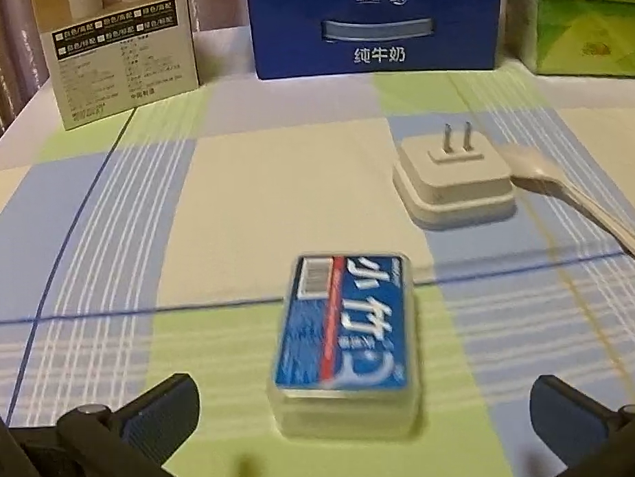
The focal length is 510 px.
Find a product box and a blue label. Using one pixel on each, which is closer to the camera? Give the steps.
Product box: at (117, 8), depth ≈ 34.7 cm
Blue label: at (347, 342), depth ≈ 19.2 cm
Compare the depths: 19.2 < 34.7
Closer: blue label
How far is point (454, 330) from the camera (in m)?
0.233
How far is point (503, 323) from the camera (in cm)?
23.5
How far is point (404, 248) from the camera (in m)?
0.274
